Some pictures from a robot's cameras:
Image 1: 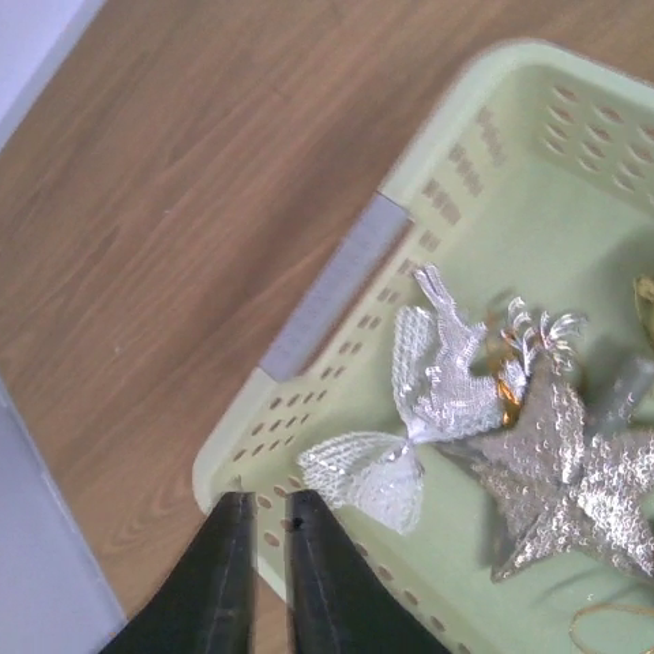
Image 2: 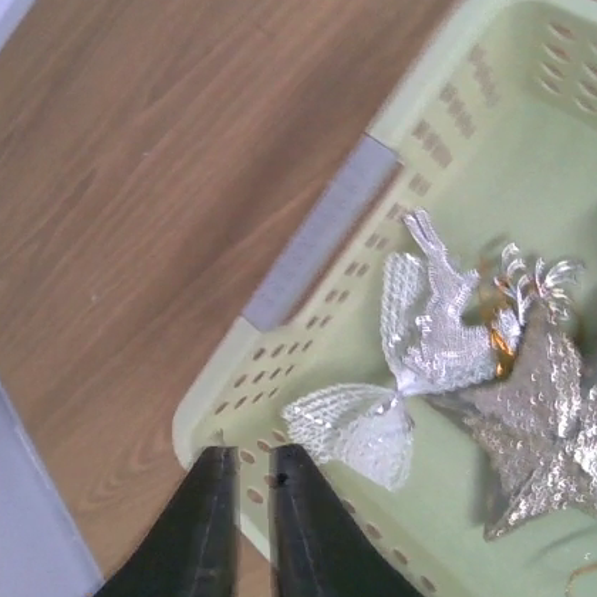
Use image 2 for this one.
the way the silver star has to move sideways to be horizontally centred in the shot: left.
